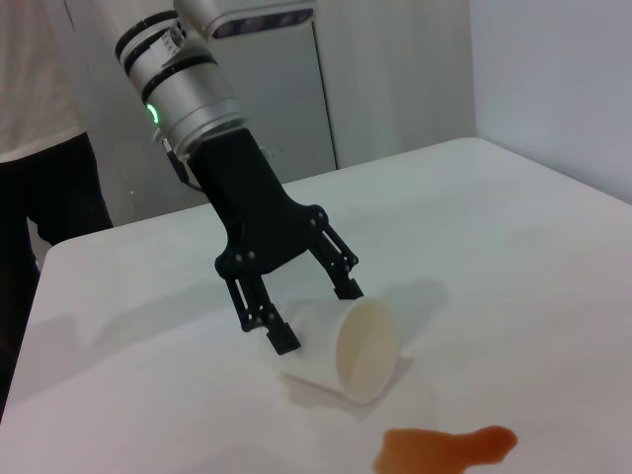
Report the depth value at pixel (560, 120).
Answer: 27.6 inches.
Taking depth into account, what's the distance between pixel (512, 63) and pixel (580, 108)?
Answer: 5.2 inches.
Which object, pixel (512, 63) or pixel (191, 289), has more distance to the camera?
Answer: Pixel (512, 63).
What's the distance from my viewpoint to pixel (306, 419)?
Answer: 16.1 inches.
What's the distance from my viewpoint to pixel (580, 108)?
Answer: 26.1 inches.
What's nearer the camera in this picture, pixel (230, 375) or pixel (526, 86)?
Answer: Pixel (230, 375).
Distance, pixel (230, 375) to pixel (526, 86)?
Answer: 20.4 inches.
